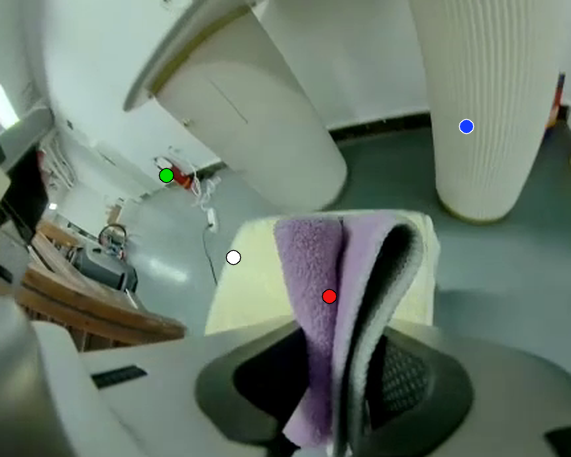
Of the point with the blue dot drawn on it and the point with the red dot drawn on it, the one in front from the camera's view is the point with the red dot drawn on it.
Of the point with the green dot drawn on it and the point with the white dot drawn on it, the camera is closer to the point with the white dot drawn on it.
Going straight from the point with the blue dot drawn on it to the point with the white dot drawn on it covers 50.3 centimeters.
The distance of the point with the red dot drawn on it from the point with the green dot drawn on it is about 283.1 centimeters.
